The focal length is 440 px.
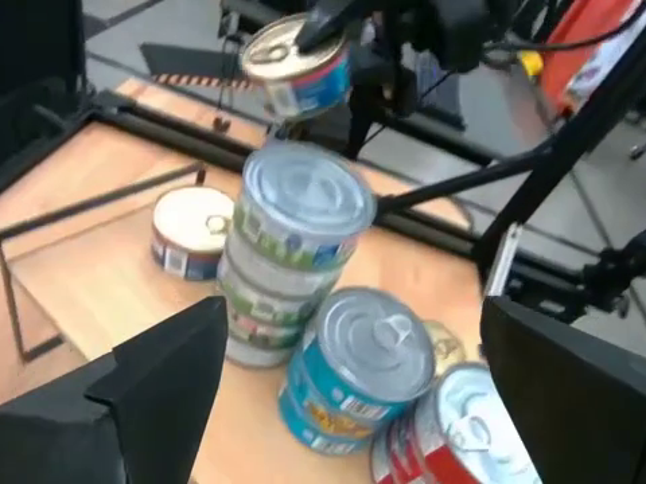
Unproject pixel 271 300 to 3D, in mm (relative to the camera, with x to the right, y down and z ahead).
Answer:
(-35, 39, 291)

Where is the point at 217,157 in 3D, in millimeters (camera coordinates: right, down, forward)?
(-189, -150, 773)

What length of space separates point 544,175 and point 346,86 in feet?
1.598

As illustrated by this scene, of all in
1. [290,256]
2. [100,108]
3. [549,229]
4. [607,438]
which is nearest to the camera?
[607,438]

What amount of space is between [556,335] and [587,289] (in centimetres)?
91.4

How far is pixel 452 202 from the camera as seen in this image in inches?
37.90

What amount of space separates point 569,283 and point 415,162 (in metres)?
1.572

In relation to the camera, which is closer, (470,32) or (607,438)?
(607,438)

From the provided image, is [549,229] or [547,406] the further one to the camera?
[549,229]

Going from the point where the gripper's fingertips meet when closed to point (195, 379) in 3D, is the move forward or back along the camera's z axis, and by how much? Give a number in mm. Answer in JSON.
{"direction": "back", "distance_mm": 24}

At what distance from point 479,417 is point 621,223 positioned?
3624 millimetres

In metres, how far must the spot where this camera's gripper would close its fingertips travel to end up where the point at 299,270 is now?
0.161

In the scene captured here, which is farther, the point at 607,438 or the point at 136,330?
the point at 136,330

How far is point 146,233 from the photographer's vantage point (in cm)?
41.7

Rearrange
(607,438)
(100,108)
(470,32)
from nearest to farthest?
(607,438) → (470,32) → (100,108)

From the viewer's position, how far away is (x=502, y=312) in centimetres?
9.7

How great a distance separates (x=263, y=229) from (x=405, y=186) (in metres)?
0.717

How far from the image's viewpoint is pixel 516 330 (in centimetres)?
9.1

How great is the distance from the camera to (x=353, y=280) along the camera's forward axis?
2.249 feet

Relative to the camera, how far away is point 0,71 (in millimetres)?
1599

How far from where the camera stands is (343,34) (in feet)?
1.105

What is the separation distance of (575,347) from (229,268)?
0.808 ft

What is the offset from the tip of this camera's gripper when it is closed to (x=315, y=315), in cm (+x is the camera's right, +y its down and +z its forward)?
(-1.2, 2.9, 18.2)

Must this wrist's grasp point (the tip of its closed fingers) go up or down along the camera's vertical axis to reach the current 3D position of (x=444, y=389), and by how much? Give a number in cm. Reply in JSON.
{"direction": "down", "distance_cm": 7.4}

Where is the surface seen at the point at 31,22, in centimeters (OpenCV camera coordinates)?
(-107.5, -81.1, 156.6)

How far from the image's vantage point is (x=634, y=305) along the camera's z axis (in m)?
2.570

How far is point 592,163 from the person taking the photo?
3.963 m
